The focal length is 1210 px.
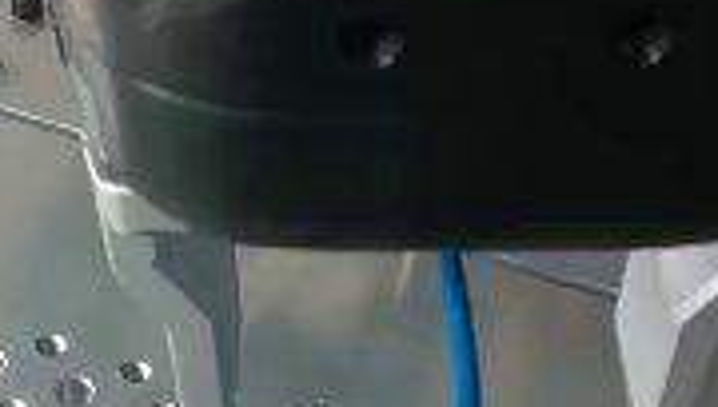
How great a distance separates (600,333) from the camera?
0.981 ft

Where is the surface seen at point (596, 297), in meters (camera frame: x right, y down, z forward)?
(0.061, 0.024, 0.309)

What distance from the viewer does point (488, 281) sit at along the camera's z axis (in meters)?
0.31

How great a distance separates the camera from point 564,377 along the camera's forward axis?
286mm

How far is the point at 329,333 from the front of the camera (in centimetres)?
28.5

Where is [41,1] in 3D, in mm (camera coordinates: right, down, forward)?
(-91, -58, 356)

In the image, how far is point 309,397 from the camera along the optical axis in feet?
0.88

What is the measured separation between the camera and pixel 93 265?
288 mm

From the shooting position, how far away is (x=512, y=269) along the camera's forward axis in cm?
31.2

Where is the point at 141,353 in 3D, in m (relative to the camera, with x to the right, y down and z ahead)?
(-0.049, 0.034, 0.270)

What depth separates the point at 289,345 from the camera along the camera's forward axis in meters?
0.28

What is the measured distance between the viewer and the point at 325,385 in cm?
27.2
